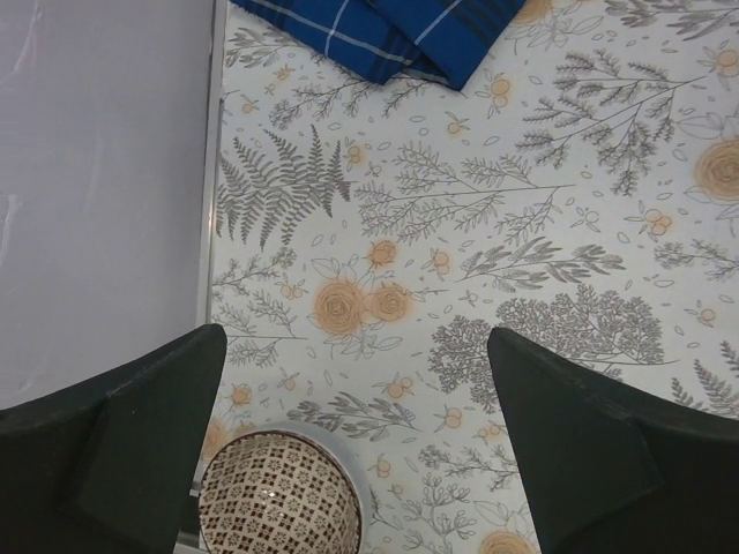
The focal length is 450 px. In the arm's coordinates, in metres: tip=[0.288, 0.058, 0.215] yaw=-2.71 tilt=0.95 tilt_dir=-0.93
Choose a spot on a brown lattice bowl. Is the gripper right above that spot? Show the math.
Brown lattice bowl: at (277, 496)
Where the gripper would land: (431, 315)
Offset right in the image ~ -0.095 m
Offset up in the image ~ -0.121 m
Image right, in the arm's axes = (cos(yaw), sin(yaw)) = (cos(-2.71), sin(-2.71)) = (-0.908, -0.418)
Image up, in the arm's axes = (-sin(yaw), cos(yaw)) = (0.418, -0.908)
Move = offset right * image right + offset up * image up = -0.095 * (-0.908, -0.418) + (-0.121) * (0.418, -0.908) = (0.036, 0.150) m
New position = tip + move = (0.288, 0.058) + (0.036, 0.150) = (0.324, 0.208) m
Distance to move = sqrt(0.036**2 + 0.150**2) = 0.154 m
Lined up (within 0.02 m)? 0.154 >= 0.02, so no
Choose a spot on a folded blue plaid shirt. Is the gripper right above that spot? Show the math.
Folded blue plaid shirt: at (392, 29)
Where the gripper would land: (431, 315)
Offset right in the image ~ -0.025 m
Offset up in the image ~ 0.211 m
Image right, in the arm's axes = (cos(yaw), sin(yaw)) = (cos(-2.71), sin(-2.71)) = (-0.908, -0.418)
Image up, in the arm's axes = (-sin(yaw), cos(yaw)) = (0.418, -0.908)
Move = offset right * image right + offset up * image up = -0.025 * (-0.908, -0.418) + 0.211 * (0.418, -0.908) = (0.111, -0.181) m
New position = tip + move = (0.288, 0.058) + (0.111, -0.181) = (0.399, -0.123) m
Distance to move = sqrt(0.111**2 + (-0.181)**2) = 0.212 m
Lined up (within 0.02 m)? 0.212 >= 0.02, so no
